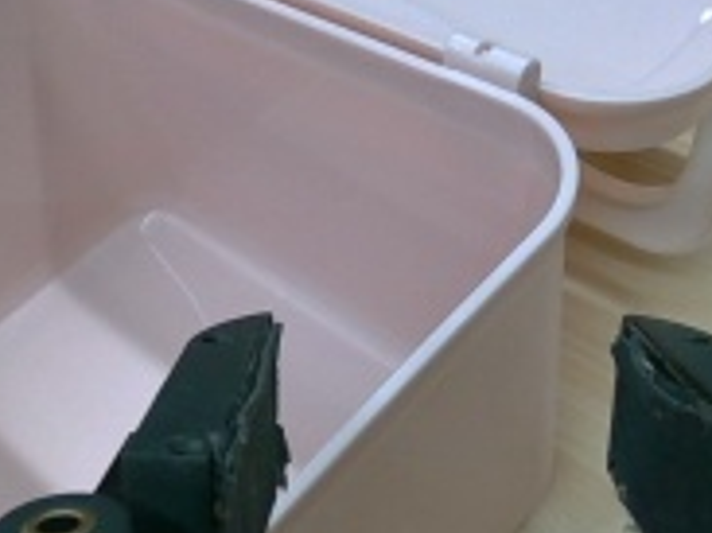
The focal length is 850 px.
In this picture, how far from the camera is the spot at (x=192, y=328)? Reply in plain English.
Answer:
Around 30.6 centimetres.
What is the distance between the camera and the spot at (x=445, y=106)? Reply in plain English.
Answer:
The depth is 18.0 centimetres.
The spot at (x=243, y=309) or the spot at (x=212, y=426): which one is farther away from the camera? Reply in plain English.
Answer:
The spot at (x=243, y=309), I'd say.
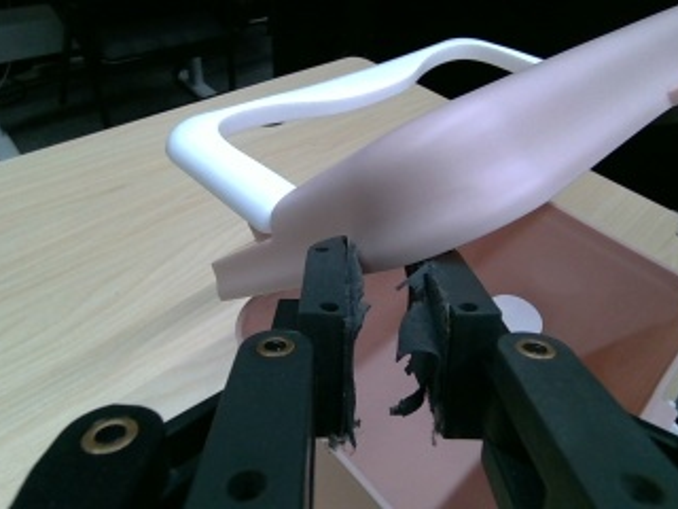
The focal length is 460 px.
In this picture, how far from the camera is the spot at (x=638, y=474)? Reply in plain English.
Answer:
Around 4.7 centimetres.
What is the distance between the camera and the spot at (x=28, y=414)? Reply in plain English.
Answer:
The depth is 29.7 centimetres.
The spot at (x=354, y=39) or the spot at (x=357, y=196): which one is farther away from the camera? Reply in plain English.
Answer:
The spot at (x=354, y=39), I'd say.
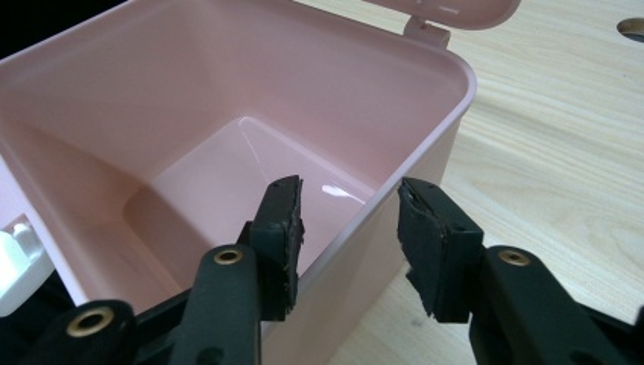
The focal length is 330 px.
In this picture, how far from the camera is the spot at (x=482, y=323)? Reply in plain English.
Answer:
Around 6.8 centimetres.
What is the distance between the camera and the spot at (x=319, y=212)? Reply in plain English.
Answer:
The depth is 24.7 centimetres.
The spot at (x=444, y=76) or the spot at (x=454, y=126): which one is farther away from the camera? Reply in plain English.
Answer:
The spot at (x=444, y=76), I'd say.
